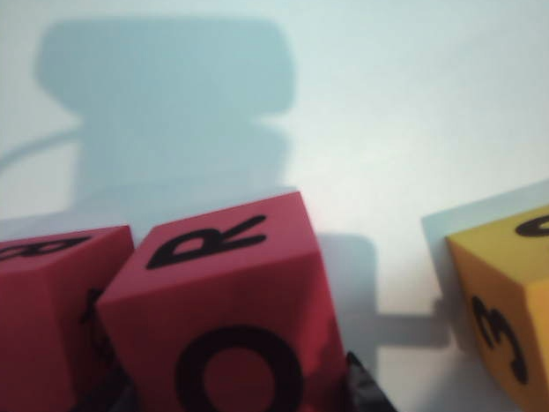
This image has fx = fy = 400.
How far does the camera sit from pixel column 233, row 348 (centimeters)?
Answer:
9.1 cm
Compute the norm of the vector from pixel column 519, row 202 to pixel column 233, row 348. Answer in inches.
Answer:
4.1 in
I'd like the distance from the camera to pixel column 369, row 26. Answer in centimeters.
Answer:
12.8 cm
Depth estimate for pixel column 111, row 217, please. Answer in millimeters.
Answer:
146 mm
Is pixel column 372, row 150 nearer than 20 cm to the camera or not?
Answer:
yes
